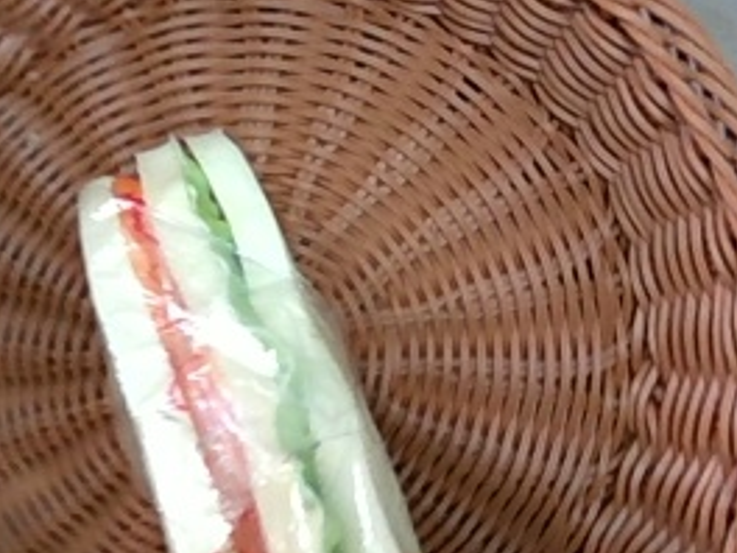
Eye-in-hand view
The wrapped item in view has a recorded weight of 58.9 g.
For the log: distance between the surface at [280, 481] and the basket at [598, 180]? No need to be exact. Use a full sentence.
The distance of the surface at [280, 481] from the basket at [598, 180] is about 14 centimetres.
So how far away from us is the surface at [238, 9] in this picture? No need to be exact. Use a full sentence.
The surface at [238, 9] sits 32 centimetres from the camera.
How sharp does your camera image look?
The image looks somewhat soft and blurry, with little fine detail.
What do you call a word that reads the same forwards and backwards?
A word that reads the same in both directions is called a palindrome.
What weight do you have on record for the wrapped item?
Its recorded weight is 58.9 g.
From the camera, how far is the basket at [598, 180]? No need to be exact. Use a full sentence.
The range from the camera to the basket at [598, 180] is 32 centimetres.
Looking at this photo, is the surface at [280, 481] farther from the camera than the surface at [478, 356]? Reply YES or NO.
NO
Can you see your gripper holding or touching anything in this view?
No, my gripper isn't visible in this view, so I can't see it holding or touching anything.
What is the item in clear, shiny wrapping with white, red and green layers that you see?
It looks like a sandwich wrapped in clear plastic.
